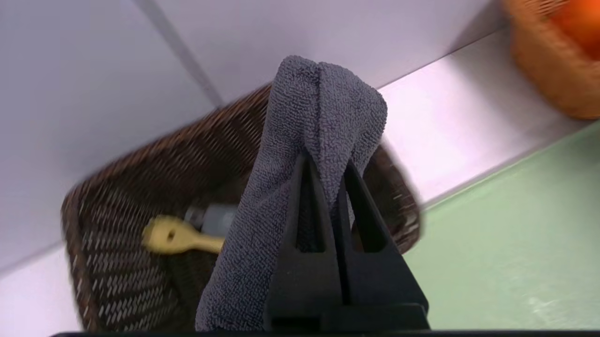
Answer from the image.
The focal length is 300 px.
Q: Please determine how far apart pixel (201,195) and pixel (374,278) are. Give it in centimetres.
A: 34.4 cm
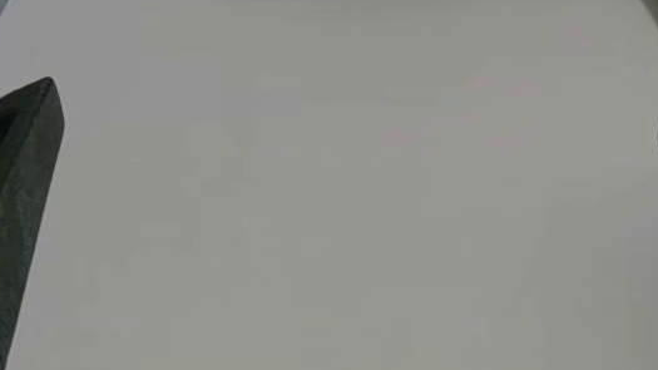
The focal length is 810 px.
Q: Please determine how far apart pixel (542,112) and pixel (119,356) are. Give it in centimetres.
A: 23.0 cm
